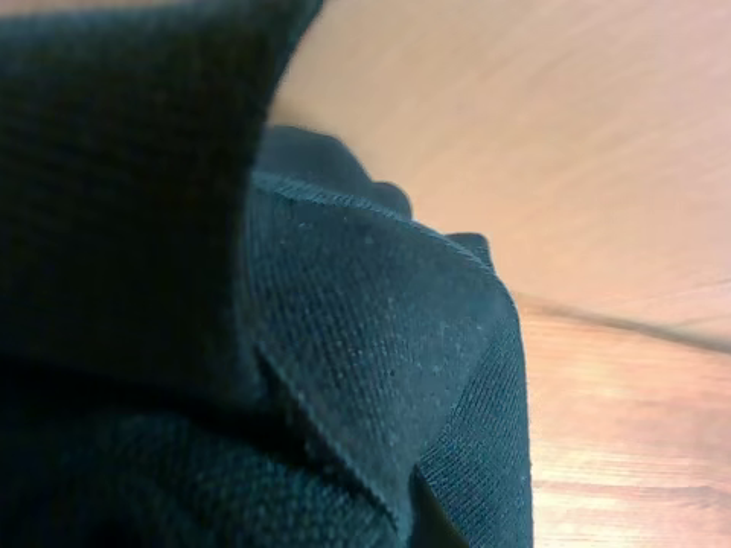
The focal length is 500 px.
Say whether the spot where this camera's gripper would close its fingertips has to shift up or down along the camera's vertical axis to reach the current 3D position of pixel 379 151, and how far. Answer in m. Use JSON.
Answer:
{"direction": "up", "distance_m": 0.098}

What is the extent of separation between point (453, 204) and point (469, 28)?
139mm

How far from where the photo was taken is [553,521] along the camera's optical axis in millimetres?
426

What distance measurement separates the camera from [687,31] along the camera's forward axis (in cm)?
17.2

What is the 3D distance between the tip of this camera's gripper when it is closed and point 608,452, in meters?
0.473

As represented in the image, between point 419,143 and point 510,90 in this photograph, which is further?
point 419,143

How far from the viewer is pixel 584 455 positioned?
1.528 feet

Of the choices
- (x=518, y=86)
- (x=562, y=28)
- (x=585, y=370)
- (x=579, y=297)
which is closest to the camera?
(x=562, y=28)

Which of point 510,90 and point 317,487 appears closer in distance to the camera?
point 317,487

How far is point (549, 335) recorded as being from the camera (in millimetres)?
495

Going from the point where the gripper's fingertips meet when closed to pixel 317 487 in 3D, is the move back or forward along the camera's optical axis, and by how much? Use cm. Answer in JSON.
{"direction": "back", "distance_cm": 3.2}

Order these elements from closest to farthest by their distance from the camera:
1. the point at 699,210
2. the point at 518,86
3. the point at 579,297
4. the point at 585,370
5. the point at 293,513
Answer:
the point at 293,513 → the point at 518,86 → the point at 699,210 → the point at 579,297 → the point at 585,370

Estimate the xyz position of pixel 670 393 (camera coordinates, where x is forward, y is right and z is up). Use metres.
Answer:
(0.551, 0.335, -0.132)

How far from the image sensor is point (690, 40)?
6.90 inches

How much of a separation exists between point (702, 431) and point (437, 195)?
47.1 cm

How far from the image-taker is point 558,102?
0.692 ft

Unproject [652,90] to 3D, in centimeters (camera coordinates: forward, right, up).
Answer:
(20.0, 11.4, 7.3)

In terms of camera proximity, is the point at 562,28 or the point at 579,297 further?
the point at 579,297

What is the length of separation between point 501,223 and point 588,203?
56 mm

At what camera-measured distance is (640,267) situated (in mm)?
382

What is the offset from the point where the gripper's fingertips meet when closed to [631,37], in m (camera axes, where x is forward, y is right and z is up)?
(0.080, 0.097, 0.117)

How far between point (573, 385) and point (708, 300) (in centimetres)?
14.0

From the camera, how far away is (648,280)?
1.347ft

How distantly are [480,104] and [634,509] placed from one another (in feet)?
1.449

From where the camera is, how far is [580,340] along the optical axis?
51.5cm

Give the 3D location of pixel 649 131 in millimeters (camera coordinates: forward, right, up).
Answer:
(224, 126, 64)

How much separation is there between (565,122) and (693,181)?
0.092 meters
